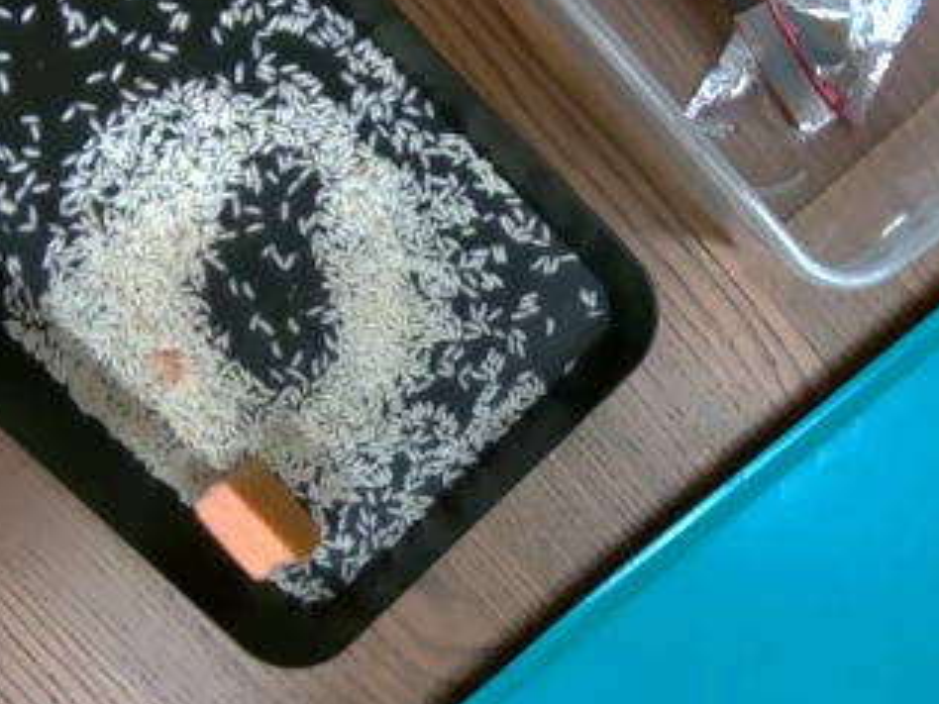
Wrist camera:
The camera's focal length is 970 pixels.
To tow the orange cube at <251, 512> closer to the centre of the photo, which side of it should the rope be tied to, right or left?
A: left
B: right
=> B
Want the orange cube at <251, 512> closer to the image centre? Push it from which side, left or right?
A: left
B: right
=> A
